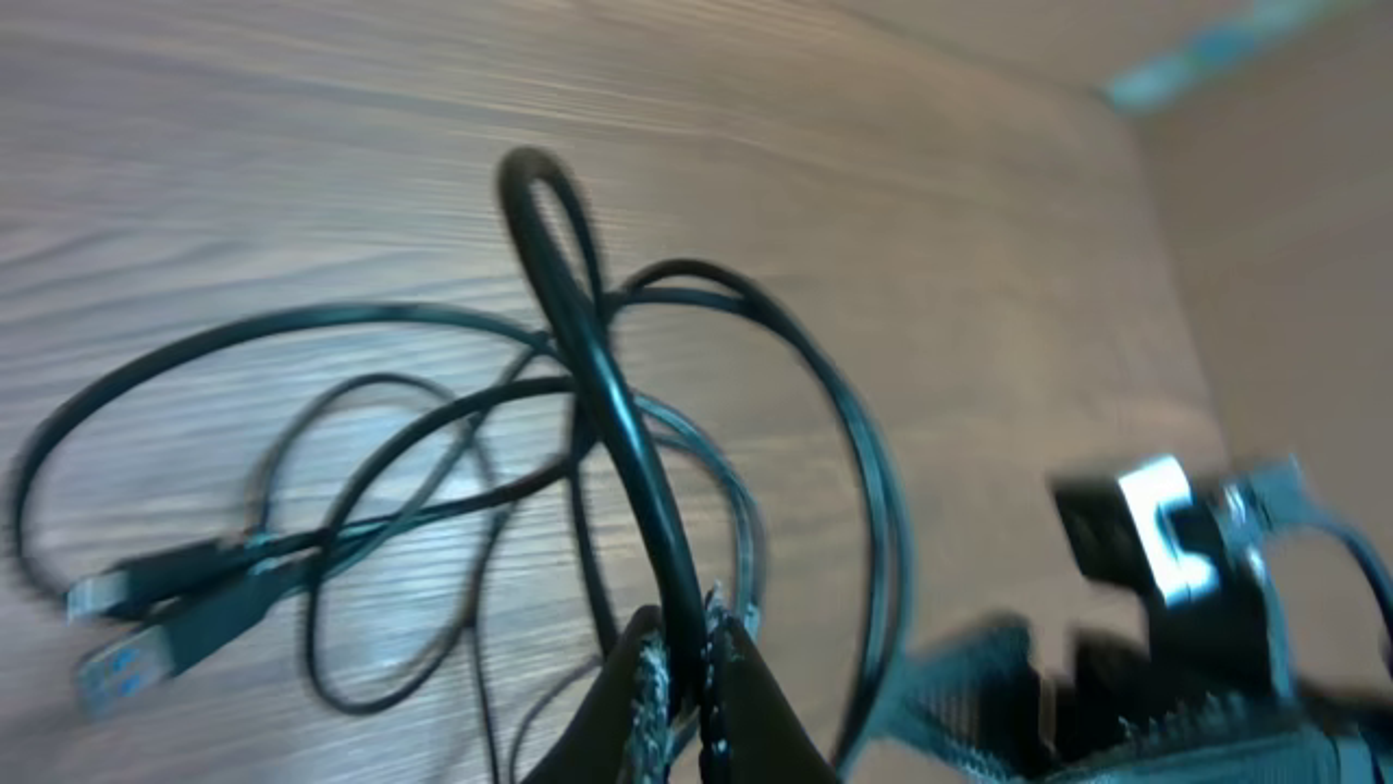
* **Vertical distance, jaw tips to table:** 28.0 cm
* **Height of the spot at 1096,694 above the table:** 20.3 cm
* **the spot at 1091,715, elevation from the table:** 19.9 cm
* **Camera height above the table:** 36.7 cm
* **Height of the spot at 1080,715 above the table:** 19.5 cm
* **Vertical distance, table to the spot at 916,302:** 0.0 cm
